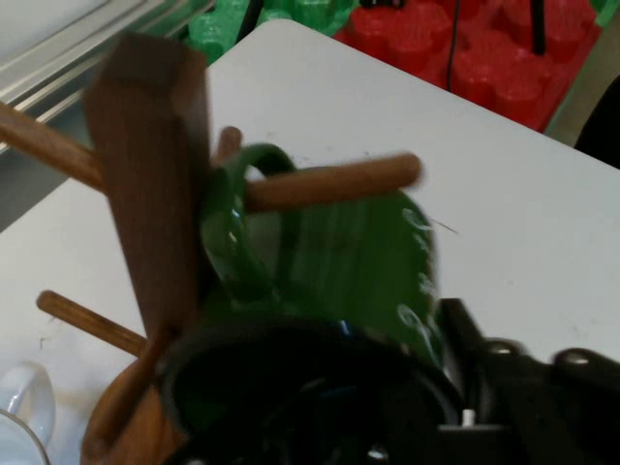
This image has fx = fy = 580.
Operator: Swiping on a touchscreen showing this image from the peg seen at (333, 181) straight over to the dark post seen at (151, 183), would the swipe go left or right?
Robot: Left
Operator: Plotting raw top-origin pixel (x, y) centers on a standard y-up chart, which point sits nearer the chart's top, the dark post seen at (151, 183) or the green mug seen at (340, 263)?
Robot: The green mug
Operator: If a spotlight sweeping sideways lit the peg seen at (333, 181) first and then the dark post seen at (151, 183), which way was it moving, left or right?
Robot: Left
